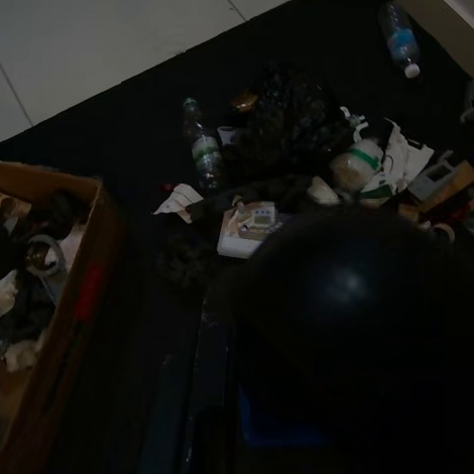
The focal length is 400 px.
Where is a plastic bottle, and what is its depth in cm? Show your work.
Position in the image: (394, 20)
Edges: (387, 44), (413, 35)
Span in the image = √((413 - 387)² + (44 - 35)²) = 28 px
Actual span ≈ 4.4 cm
Distance = focal length · actual span / span in the image = 400 · 4.4 / 28 = 62.9 cm
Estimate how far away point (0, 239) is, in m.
0.53
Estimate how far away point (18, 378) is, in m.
0.52
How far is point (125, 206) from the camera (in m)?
0.61
